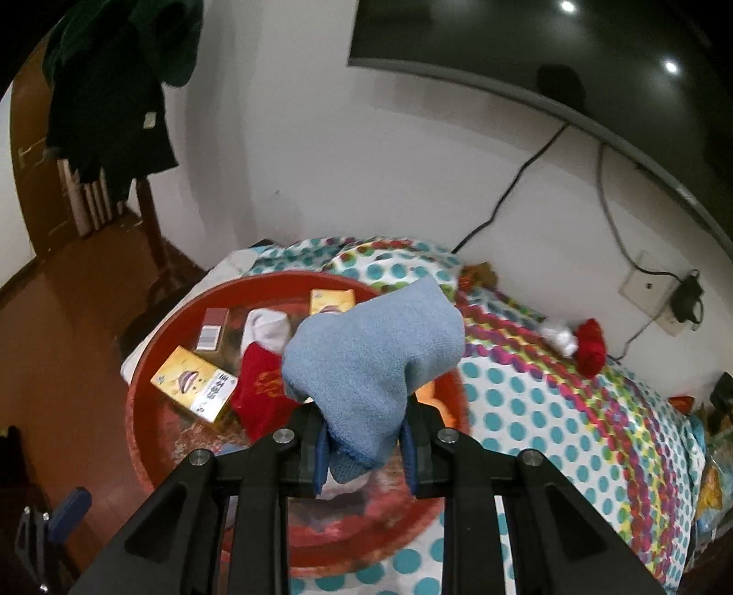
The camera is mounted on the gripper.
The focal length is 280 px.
- Find the distance between the spot at 525,264 and the camera. I need it in meters. Return JSON.
- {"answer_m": 0.413}
- Find the distance between the light-blue terry sock at pixel 376,362 and the camera. I need it in meters. Return JSON.
- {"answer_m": 0.090}
- depth from camera for the spot at 476,353
I need it in meters. Return JSON.
- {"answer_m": 0.346}
- Please tell me whether the round red tray at pixel 151,440 or the spot at 560,152 is farther from the camera. Return JSON.
- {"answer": "spot at 560,152"}
- How distant is the light-blue terry sock at pixel 376,362 from the spot at 590,259? I need it in meters. Return JSON.
- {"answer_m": 0.441}
- At what distance from the camera does the spot at 494,194 appear? I need it in meters. Return JSON.
- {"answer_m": 0.383}
- Is the gap between the camera and the spot at 590,259 smaller than 0.24m? Return JSON.
- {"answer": false}
- Distance of the spot at 137,272 from the lens? I need it in meters. Return JSON.
- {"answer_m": 1.220}
